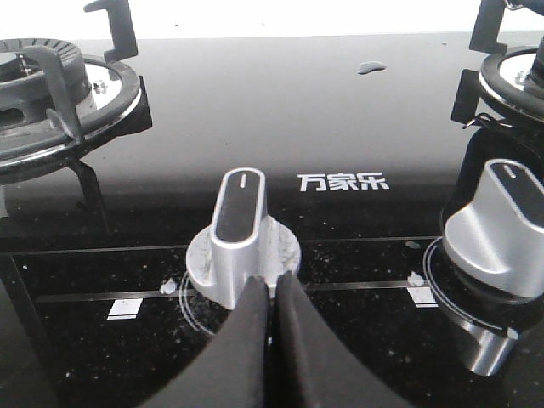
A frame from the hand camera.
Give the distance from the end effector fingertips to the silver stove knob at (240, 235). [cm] approx 2.5 centimeters
